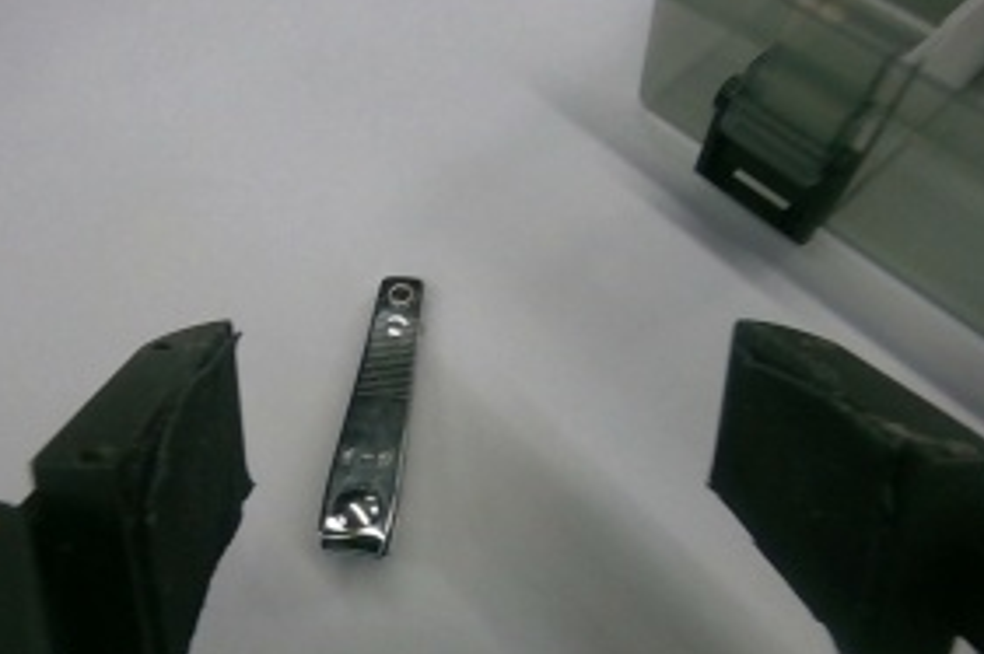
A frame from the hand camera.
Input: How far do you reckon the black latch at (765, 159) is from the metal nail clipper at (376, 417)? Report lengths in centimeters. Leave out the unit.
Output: 8.5
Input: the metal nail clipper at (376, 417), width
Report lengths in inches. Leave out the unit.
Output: 0.5
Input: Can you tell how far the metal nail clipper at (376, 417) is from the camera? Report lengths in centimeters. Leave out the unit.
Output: 14.0
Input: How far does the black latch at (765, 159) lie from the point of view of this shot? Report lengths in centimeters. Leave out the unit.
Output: 13.8
